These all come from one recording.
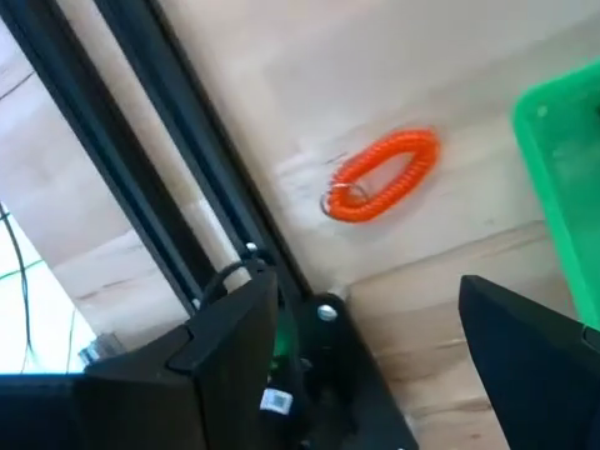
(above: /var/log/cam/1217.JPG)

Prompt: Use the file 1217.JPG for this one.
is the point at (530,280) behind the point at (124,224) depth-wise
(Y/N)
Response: N

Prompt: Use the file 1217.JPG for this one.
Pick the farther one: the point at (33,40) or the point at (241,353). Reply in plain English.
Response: Seen from the camera, of the point at (33,40) and the point at (241,353) the further one is the point at (33,40).

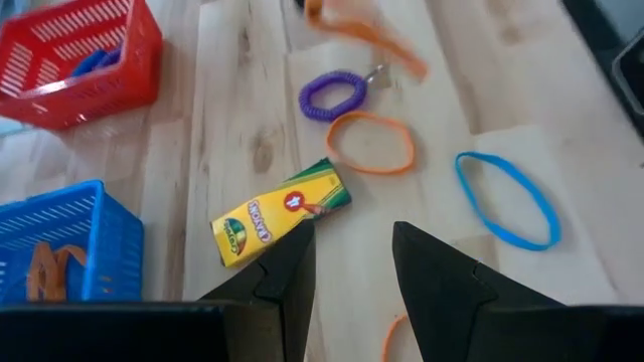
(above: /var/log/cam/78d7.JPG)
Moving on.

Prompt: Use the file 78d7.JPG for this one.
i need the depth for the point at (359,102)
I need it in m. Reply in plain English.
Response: From where the picture was taken, the point at (359,102) is about 0.256m away.

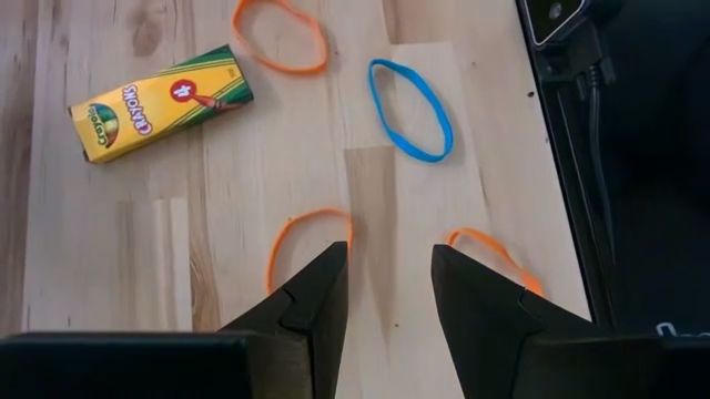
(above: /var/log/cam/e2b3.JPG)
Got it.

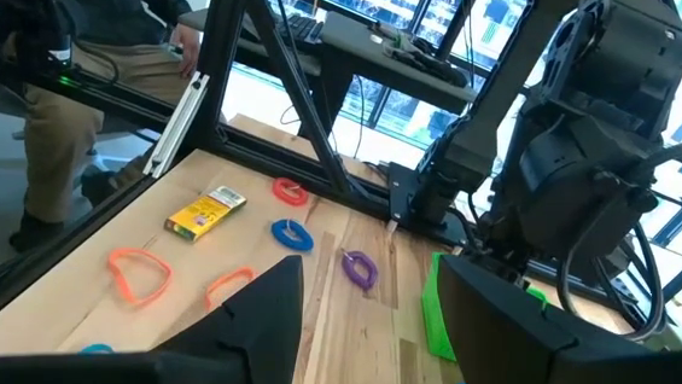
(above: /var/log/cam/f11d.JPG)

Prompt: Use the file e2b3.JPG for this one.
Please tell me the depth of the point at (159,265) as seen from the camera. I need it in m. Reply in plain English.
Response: The point at (159,265) has a depth from the camera of 0.201m.

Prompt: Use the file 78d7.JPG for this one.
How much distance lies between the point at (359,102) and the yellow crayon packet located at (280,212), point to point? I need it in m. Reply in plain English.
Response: The distance of the point at (359,102) from the yellow crayon packet located at (280,212) is about 0.107m.

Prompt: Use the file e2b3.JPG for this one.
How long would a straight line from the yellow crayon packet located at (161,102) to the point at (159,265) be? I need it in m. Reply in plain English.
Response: The distance separating the yellow crayon packet located at (161,102) and the point at (159,265) is roughly 0.093m.

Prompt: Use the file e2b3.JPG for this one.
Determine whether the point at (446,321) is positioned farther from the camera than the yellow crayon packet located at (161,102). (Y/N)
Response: N

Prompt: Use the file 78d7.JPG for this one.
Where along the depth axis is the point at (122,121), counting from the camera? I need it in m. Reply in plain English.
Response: Seen from the camera, the point at (122,121) lies at a depth of 0.313m.

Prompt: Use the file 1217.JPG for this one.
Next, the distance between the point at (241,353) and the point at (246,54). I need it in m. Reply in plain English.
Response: Measured point to point, the point at (241,353) and the point at (246,54) are 0.168m apart.

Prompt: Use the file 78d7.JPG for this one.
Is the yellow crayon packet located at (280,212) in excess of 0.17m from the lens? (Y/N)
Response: Y

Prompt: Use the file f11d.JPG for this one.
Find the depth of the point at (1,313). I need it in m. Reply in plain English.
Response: From the lens, the point at (1,313) is about 0.275m away.

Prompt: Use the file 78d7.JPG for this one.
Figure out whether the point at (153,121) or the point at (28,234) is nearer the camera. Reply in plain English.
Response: Measured from the camera, the closer of the point at (28,234) and the point at (153,121) is the point at (28,234).

